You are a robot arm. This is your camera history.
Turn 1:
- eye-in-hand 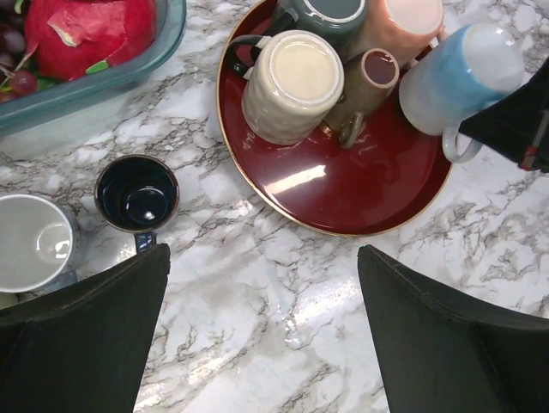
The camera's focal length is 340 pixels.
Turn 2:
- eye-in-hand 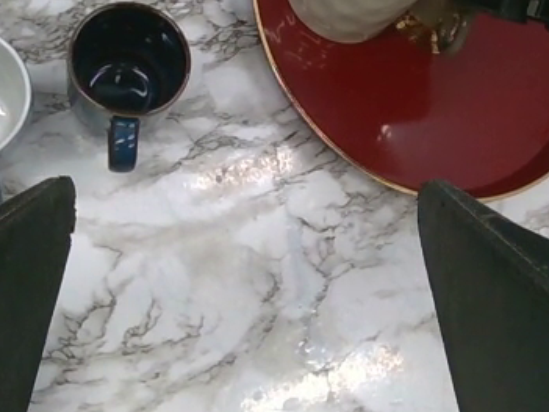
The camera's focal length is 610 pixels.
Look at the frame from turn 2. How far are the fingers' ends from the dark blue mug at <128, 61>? about 254 millimeters
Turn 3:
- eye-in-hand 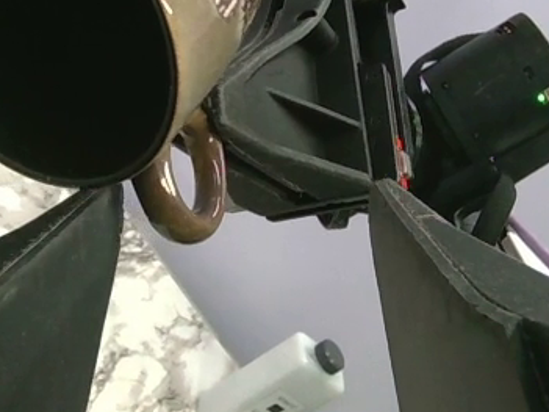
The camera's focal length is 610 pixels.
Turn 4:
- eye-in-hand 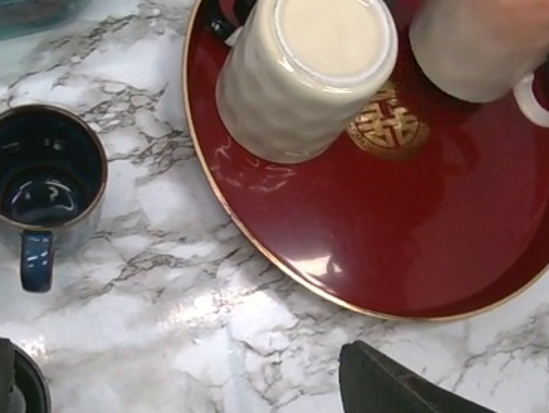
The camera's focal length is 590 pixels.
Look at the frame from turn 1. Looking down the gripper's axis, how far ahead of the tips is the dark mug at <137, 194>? about 137 millimeters
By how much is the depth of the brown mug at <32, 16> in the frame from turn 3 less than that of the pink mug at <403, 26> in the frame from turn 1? 185 millimeters
